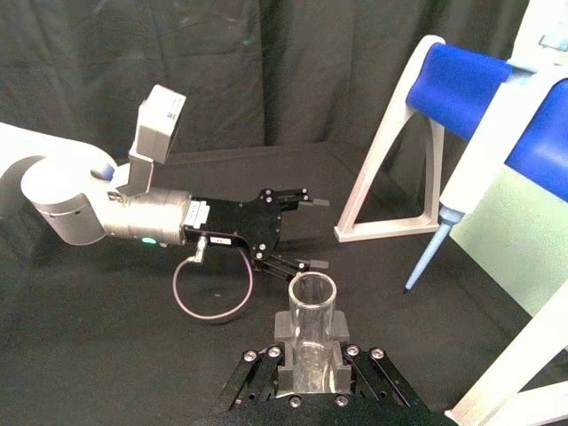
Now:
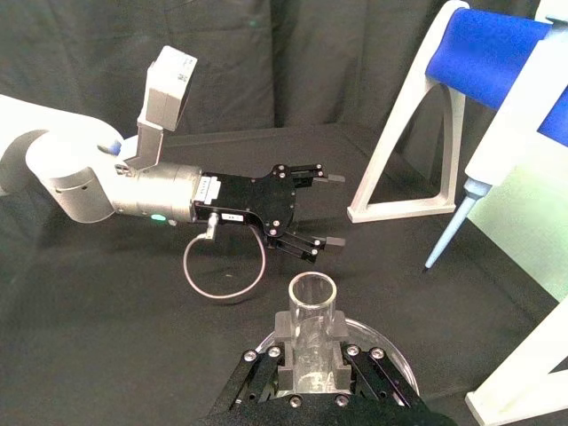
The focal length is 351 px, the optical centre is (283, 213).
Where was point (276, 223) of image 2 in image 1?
[262, 246]
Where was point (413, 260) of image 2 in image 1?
[396, 279]
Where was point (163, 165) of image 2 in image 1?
[154, 191]
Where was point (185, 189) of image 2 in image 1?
[175, 214]
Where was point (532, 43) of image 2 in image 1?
[496, 83]
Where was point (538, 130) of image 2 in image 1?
[505, 163]
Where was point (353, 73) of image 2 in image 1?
[341, 94]
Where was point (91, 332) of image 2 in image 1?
[82, 352]
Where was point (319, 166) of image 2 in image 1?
[304, 190]
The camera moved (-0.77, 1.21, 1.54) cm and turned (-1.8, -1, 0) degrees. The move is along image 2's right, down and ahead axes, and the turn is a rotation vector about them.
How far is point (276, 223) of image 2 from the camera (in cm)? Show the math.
Same point in image 1: (262, 246)
Lens distortion: small
With the camera's turn undone = (262, 246) rotated by (1.8, 1, 0) degrees = (268, 235)
Disparity in y = 235 - 223 = 12 px
Pixels from centre = 235 - 213 = 22 px
Depth = (focal length · move down - pixels from centre · move ahead) / disparity = (351 · 1.21 - 22 · 1.54) / 12 = (424.71 - 33.88) / 12 = 390.83 / 12 = 32.6 cm
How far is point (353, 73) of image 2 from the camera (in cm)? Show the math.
Same point in image 1: (341, 94)
Lens distortion: small
With the camera's turn undone = (341, 94) rotated by (1.8, 1, 0) degrees = (348, 81)
Disparity in y = 81 - 73 = 8 px, too small to triangulate
Depth ≈ 71.9 cm
